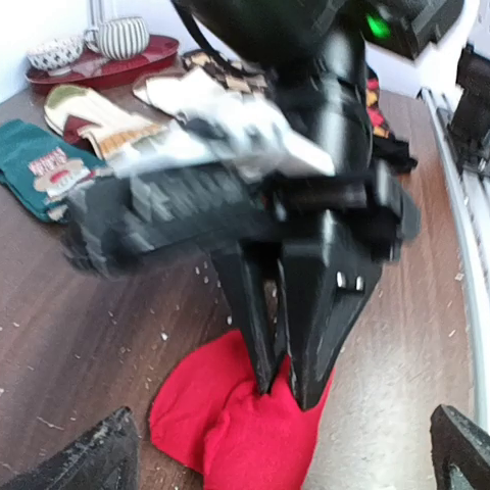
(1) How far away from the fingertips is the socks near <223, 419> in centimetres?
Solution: about 6.2 centimetres
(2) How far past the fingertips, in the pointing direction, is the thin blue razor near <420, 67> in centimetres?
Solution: no thin blue razor visible
